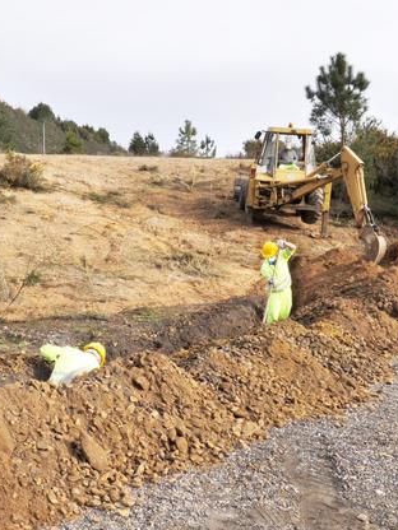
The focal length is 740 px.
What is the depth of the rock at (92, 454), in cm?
446.1
